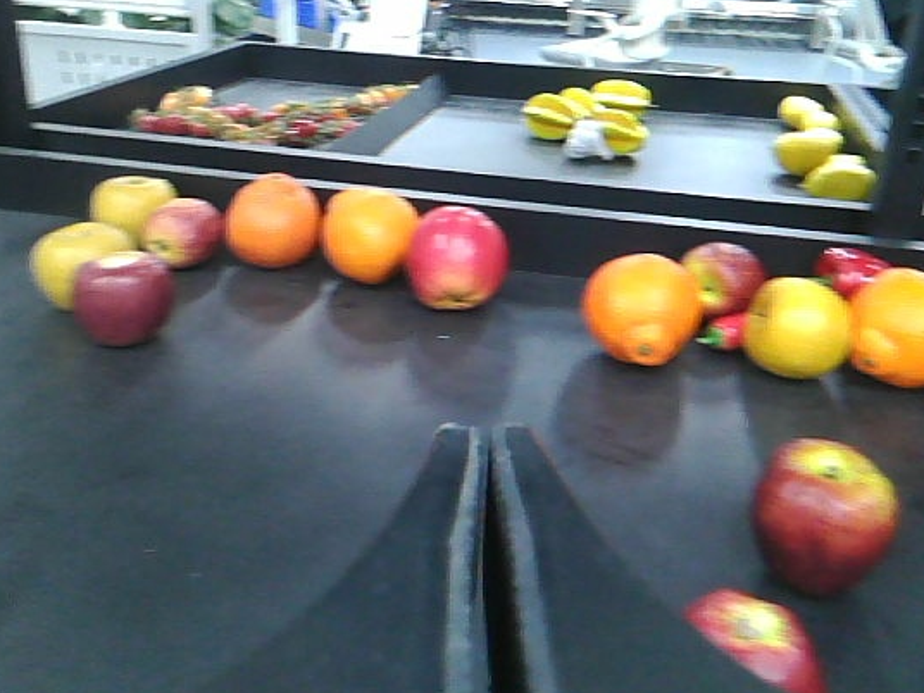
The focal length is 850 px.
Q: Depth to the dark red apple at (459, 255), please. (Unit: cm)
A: The z-distance from the camera to the dark red apple at (459, 255) is 76.8 centimeters.
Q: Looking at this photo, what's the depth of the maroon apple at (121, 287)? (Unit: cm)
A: The maroon apple at (121, 287) appears at a camera distance of 69.1 centimeters.
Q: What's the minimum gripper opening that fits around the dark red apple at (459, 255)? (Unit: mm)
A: A grasp on the dark red apple at (459, 255) requires a jaw opening of about 93 millimeters.
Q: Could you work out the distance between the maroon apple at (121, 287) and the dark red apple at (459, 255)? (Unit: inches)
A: The real-world distance between the maroon apple at (121, 287) and the dark red apple at (459, 255) is approximately 11.1 inches.
